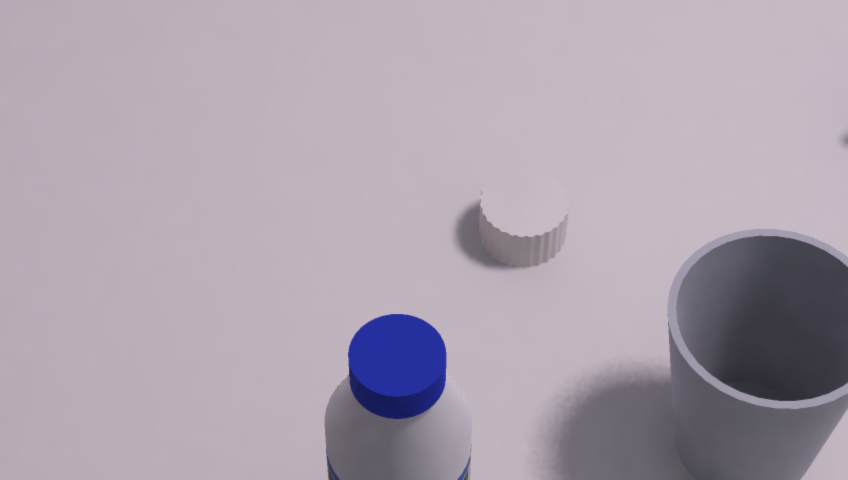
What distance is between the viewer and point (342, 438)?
0.605m

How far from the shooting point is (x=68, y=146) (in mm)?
799

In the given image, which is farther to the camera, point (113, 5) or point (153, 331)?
point (113, 5)

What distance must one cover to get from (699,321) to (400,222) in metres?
0.143

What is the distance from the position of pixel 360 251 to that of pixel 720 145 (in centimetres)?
15.8

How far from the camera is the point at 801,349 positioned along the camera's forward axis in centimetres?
70.2

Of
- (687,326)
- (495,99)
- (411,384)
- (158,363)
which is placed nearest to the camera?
(411,384)

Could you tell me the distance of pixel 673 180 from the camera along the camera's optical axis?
0.789 metres

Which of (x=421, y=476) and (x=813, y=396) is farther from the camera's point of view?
(x=813, y=396)

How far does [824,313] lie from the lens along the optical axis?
2.241 feet

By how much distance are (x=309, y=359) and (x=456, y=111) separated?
137 mm

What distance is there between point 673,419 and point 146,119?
0.851ft

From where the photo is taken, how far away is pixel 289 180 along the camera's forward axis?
0.788m

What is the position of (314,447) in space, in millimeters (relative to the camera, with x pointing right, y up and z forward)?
(-41, -77, 713)

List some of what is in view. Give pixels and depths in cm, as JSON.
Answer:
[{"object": "cup", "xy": [760, 347], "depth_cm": 71.1}]

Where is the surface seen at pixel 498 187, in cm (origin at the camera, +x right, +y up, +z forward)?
(2.9, 2.1, 76.1)

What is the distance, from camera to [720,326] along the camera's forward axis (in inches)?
27.59

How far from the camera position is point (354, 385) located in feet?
1.925
